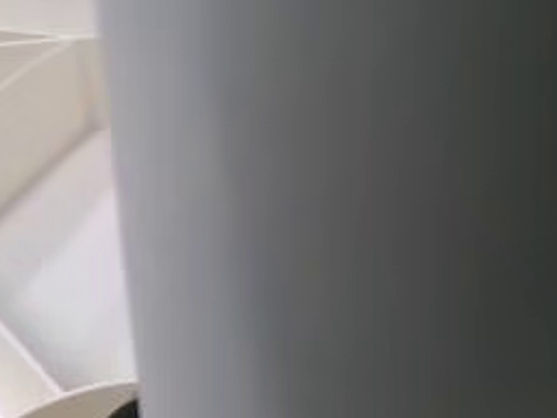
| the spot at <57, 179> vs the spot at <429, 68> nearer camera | The spot at <429, 68>. |
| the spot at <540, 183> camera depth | 4 cm. |
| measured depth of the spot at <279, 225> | 5 cm. |
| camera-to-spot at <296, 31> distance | 4 cm. |
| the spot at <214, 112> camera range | 5 cm. |
